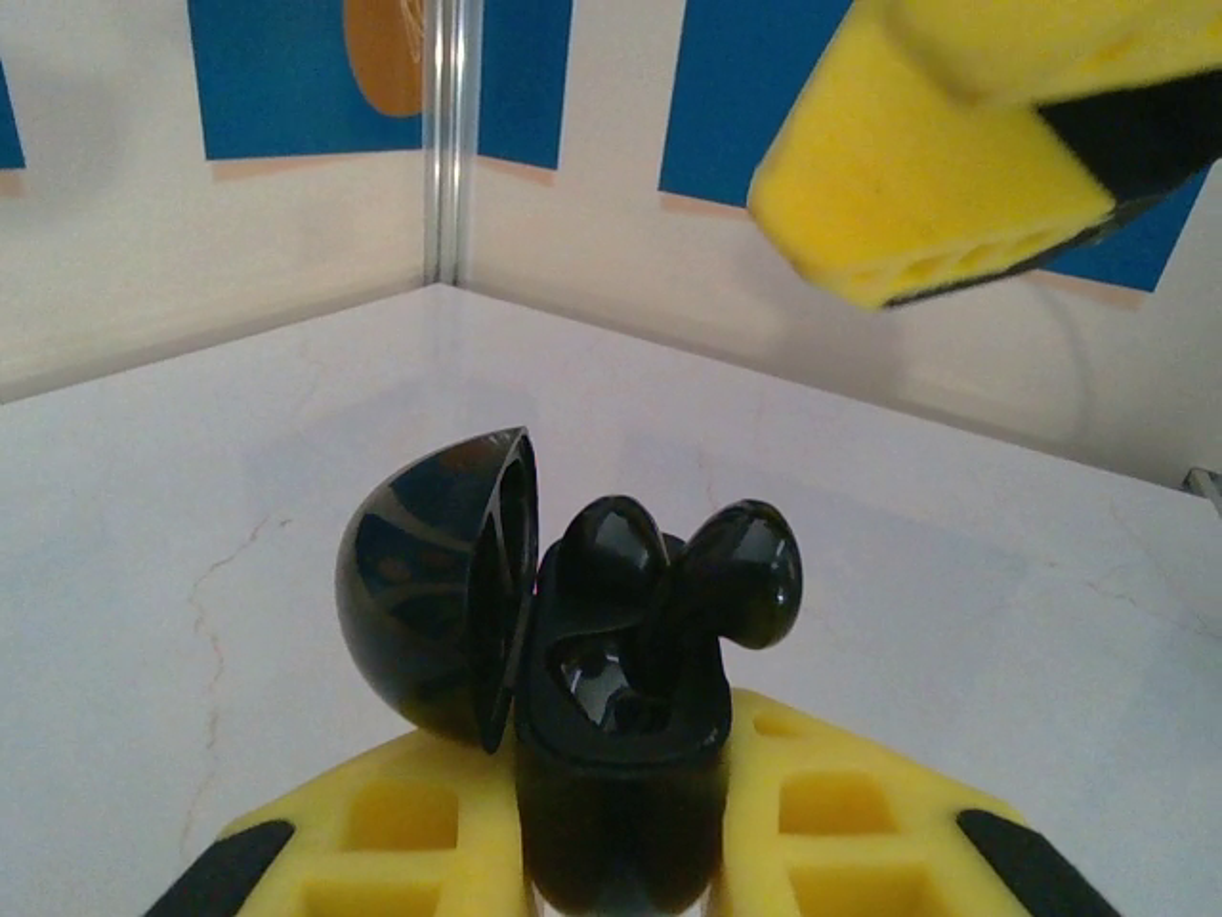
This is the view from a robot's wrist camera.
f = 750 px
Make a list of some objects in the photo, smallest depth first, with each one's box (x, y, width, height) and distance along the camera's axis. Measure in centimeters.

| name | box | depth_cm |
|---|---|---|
| black earbud | [634, 501, 168, 187] | 7.1 |
| black earbud | [558, 495, 110, 111] | 8.0 |
| blue poster | [187, 0, 233, 160] | 59.3 |
| blue poster | [659, 0, 546, 292] | 64.4 |
| blue poster | [477, 0, 96, 170] | 72.0 |

